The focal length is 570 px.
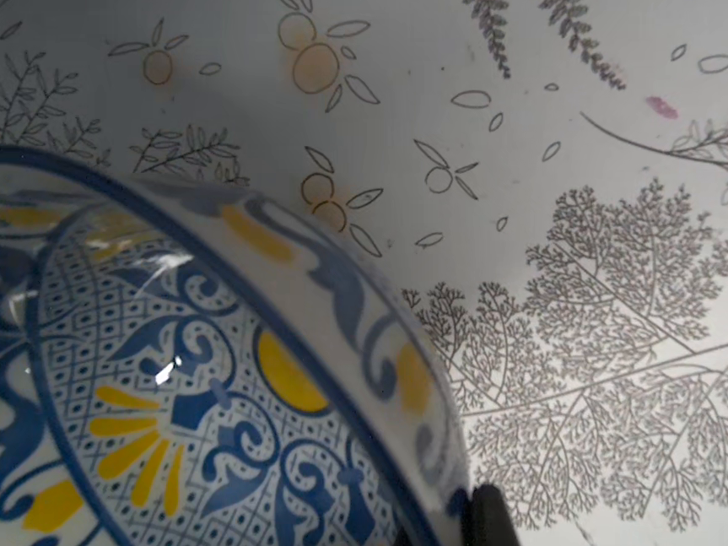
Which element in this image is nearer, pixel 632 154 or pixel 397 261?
pixel 632 154

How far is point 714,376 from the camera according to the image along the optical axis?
0.139 meters

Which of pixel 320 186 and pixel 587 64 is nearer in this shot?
pixel 587 64

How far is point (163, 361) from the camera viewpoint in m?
0.142

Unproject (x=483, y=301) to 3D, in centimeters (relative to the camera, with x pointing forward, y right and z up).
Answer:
(14.9, 3.2, -0.6)

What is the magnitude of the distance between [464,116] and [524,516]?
0.103 meters

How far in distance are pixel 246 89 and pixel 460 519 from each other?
11.1cm

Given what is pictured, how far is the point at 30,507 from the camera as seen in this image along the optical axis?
14.3cm

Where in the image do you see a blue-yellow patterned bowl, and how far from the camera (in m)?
(191, 432), 0.144 m

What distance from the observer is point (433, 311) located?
0.153 meters

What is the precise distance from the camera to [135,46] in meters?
0.154

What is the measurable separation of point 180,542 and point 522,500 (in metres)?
0.085

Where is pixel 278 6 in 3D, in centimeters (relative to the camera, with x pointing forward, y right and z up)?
(14.2, -2.1, 6.4)

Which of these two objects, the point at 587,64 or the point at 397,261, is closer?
the point at 587,64

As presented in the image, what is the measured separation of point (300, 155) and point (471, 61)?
0.164ft

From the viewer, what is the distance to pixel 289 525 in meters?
0.140

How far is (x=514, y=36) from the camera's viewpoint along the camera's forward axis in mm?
130

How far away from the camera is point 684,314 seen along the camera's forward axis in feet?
0.449
